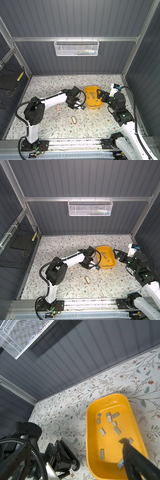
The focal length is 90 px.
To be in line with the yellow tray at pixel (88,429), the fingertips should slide 4.5 centimetres to the right.
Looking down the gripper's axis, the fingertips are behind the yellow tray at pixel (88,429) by 19.6 centimetres.
